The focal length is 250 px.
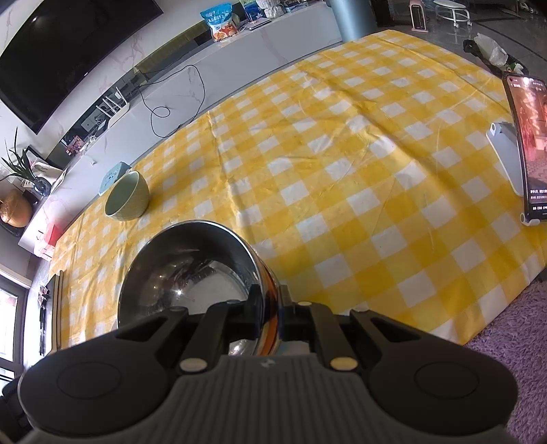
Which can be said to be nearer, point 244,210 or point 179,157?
point 244,210

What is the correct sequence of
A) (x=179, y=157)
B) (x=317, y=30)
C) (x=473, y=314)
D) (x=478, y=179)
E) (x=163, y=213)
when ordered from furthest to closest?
(x=317, y=30)
(x=179, y=157)
(x=163, y=213)
(x=478, y=179)
(x=473, y=314)

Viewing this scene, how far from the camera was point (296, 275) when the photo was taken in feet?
0.81

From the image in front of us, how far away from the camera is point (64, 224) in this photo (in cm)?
153.1

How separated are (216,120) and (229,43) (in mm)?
1054

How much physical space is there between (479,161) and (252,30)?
141.7 cm

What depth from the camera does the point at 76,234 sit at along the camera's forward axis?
52.2 centimetres

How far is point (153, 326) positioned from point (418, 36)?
1.80m

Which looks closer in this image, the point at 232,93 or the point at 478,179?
the point at 478,179

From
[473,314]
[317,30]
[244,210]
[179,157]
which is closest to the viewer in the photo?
[473,314]

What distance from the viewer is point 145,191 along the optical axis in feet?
1.29

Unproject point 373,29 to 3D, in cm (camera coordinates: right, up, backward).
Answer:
(59.3, 114.6, -103.0)

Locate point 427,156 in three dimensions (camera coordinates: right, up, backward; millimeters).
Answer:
(183, 85, -247)

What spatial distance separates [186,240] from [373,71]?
0.42m

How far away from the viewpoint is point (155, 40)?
1122 millimetres

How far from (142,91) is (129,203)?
4.393ft

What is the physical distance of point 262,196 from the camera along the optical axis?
1.037ft

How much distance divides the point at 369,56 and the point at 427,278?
1.444 ft

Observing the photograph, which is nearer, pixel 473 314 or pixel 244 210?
pixel 473 314

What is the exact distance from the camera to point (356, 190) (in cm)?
26.6

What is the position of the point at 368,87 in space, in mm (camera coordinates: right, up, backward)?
(159, 229, -343)

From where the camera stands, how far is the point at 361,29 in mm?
1031

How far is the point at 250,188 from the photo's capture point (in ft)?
1.09
